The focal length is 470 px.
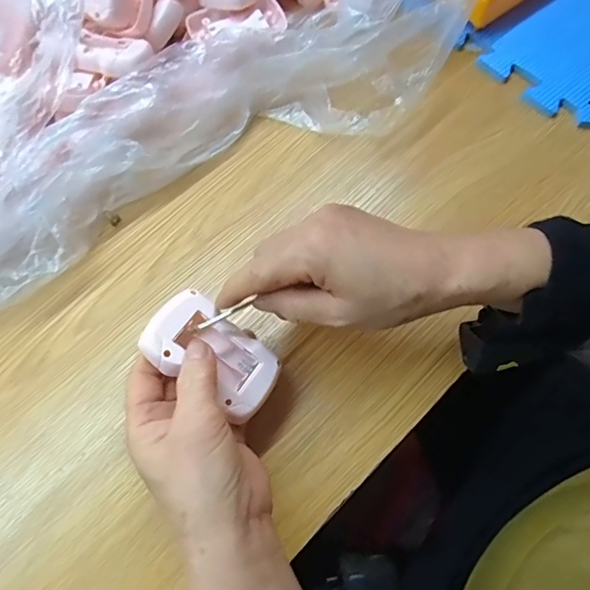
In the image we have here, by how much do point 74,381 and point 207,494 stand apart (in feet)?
0.566

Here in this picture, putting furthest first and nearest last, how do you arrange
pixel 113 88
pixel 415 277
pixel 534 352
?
pixel 113 88 > pixel 534 352 > pixel 415 277

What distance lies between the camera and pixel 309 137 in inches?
16.85

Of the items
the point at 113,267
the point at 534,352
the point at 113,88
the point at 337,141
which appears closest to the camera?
the point at 534,352

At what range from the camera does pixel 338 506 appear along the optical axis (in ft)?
1.017

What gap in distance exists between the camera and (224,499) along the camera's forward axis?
23.5cm

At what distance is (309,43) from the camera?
0.403 metres

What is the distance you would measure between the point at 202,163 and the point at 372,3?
21.5cm

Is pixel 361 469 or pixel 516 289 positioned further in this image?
pixel 361 469

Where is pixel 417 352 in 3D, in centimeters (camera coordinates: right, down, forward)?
(8.7, 4.1, 33.7)

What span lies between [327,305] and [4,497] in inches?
10.18

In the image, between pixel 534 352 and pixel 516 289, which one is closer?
pixel 516 289

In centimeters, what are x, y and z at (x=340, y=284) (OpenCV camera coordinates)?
(2.4, -0.6, 25.1)

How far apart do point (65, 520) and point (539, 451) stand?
38.3 cm

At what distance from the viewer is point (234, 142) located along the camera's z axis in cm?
42.4

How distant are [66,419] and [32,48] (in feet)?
0.960

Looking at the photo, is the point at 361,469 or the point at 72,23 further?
the point at 72,23

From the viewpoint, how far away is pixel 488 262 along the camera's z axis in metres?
0.252

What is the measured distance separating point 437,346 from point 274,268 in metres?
0.144

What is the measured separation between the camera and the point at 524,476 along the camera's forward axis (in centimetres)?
43.0

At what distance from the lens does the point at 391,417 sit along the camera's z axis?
0.330 meters

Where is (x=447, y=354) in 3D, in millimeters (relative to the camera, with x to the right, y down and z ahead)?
(107, 42, 333)

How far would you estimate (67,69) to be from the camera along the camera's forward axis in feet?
1.170
